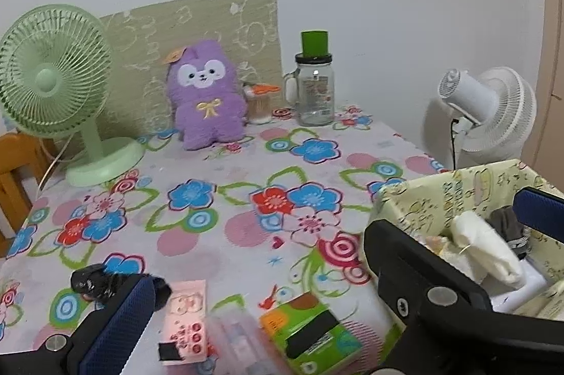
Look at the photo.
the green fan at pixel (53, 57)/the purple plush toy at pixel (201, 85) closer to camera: the green fan
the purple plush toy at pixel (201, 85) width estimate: 13 centimetres
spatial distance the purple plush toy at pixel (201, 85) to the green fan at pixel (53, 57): 28 centimetres
